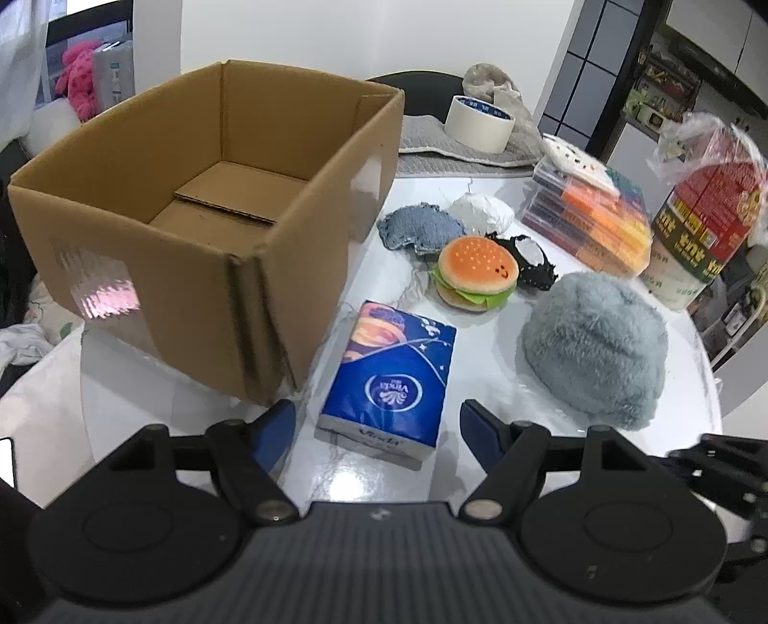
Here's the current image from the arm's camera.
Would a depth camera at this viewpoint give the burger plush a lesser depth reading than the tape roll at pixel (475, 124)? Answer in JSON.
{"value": "yes"}
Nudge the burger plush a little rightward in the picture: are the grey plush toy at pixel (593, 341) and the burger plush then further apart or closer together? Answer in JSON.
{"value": "closer together"}
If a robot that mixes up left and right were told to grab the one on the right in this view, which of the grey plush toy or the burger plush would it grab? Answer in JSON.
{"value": "the burger plush"}
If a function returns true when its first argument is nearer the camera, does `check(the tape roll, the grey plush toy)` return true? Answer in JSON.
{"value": "no"}
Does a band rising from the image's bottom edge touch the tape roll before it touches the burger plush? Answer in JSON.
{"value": "no"}
